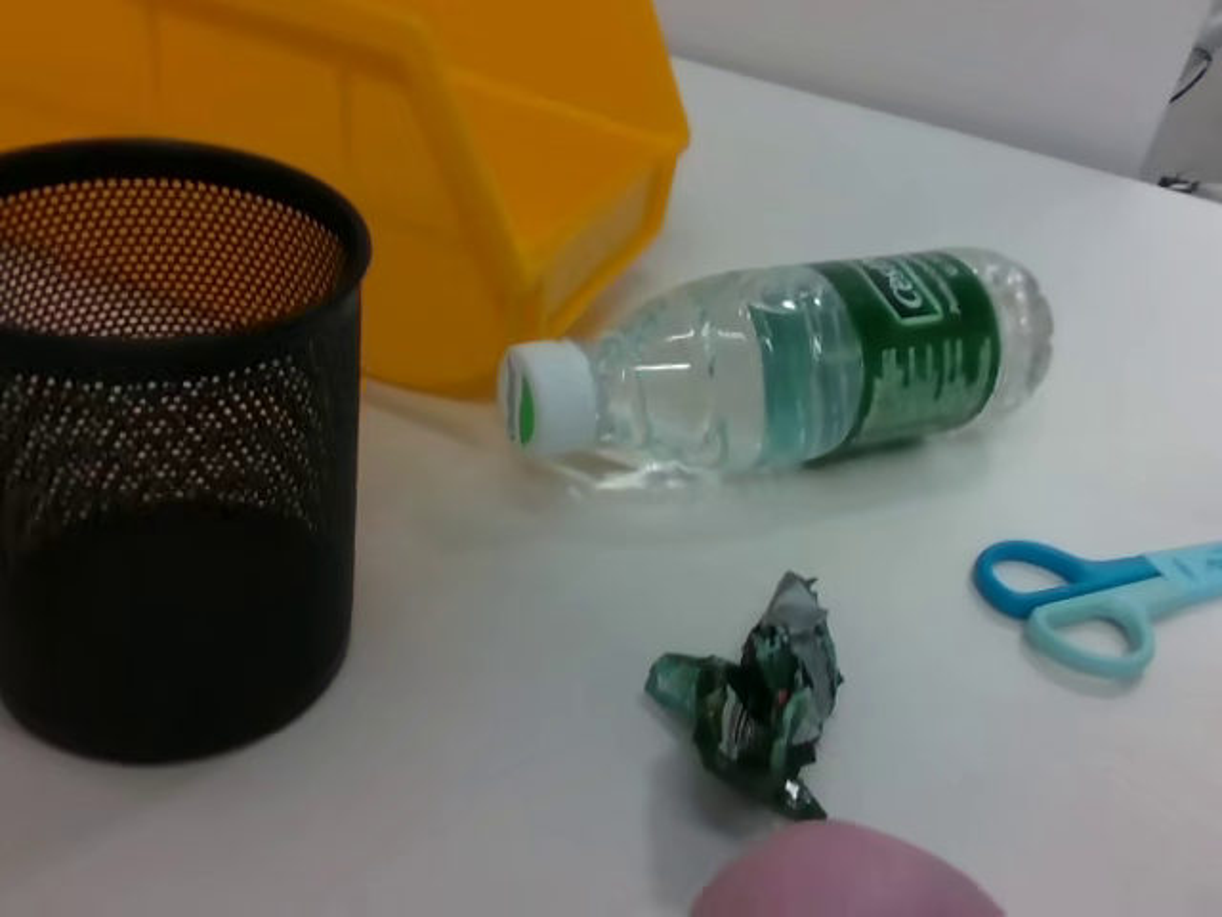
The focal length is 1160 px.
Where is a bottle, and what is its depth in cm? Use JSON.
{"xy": [774, 367], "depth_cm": 32.7}
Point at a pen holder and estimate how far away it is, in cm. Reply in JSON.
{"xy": [180, 277], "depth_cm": 25.7}
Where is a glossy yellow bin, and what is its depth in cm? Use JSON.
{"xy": [503, 138], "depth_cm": 42.9}
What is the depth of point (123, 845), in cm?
22.9
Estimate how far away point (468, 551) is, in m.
0.313
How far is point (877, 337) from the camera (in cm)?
33.6
